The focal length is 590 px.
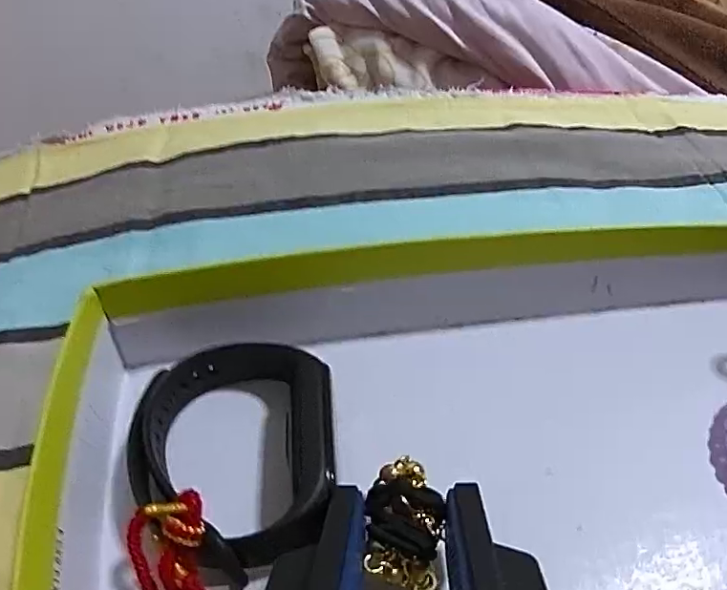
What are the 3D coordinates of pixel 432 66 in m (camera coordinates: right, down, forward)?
(0.061, -0.213, 0.515)

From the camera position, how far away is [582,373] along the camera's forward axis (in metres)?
0.168

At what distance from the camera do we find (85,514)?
0.410 feet

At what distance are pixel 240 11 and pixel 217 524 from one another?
48.20 inches

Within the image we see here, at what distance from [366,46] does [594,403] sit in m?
0.474

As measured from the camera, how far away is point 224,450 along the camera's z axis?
151 mm

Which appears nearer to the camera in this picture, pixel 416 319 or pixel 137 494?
pixel 137 494

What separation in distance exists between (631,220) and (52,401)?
0.223 meters

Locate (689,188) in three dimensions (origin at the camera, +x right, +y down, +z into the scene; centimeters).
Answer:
(15.5, -5.5, 24.9)

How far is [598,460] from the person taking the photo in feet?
0.476

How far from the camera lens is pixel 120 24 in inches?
38.77

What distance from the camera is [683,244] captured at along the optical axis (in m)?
0.177

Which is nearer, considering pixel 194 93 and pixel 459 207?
pixel 459 207

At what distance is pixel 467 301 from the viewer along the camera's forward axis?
17.7 cm

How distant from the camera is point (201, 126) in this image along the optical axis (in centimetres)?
28.9

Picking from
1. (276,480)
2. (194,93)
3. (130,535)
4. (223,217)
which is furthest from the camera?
(194,93)

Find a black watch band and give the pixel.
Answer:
[218,458]

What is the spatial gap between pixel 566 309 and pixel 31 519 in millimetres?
164

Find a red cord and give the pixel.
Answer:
(166, 554)
